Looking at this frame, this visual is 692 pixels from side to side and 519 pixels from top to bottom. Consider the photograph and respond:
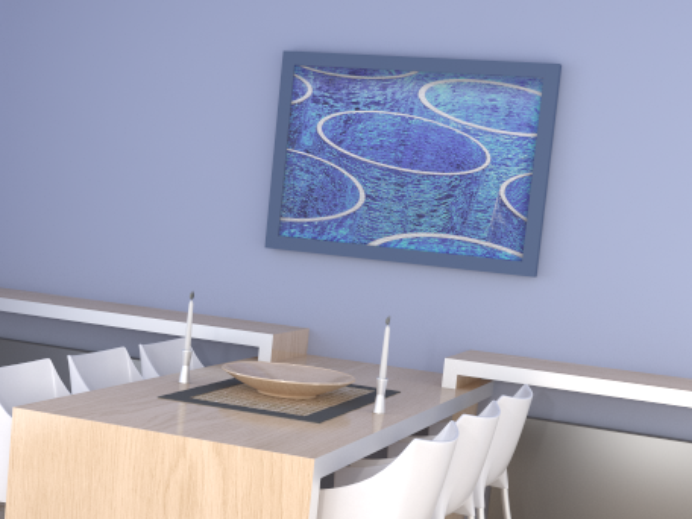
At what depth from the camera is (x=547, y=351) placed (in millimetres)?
5927

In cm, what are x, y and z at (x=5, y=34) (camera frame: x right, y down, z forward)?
(-172, -114, 677)

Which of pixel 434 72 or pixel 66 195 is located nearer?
pixel 434 72

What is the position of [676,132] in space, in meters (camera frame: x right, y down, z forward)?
(1.35, -0.52, 5.75)

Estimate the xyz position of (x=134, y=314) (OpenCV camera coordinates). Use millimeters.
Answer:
(-965, 251, 6087)

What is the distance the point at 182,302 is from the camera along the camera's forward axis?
21.2 ft

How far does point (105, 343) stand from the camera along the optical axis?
6.61 meters

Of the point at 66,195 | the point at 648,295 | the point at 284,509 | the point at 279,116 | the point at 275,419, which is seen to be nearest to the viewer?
the point at 284,509

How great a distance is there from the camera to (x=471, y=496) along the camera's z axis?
483 centimetres

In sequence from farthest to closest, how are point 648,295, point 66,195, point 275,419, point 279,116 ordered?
1. point 66,195
2. point 279,116
3. point 648,295
4. point 275,419

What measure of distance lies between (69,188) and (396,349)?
186cm

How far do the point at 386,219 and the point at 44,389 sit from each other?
1962 millimetres

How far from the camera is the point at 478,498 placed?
5000 mm

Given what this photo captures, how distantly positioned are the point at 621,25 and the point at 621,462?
6.00ft

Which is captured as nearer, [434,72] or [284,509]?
[284,509]

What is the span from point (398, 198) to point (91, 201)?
5.23 feet

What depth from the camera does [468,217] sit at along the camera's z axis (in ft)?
19.5

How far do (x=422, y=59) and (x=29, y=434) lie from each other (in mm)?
2729

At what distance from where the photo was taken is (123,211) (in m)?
6.57

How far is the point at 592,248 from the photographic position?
586 cm

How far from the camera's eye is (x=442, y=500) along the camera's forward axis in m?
4.45

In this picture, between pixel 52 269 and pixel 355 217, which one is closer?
pixel 355 217

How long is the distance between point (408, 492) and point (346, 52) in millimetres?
2815
